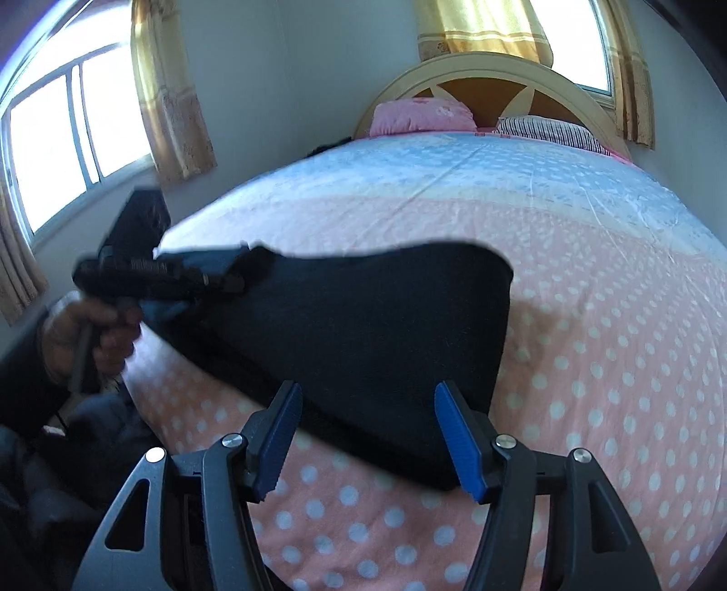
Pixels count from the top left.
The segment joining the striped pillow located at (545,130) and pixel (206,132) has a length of 75 inches.
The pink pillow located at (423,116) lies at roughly 45 inches from the camera.
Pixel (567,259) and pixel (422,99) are 59 inches apart.
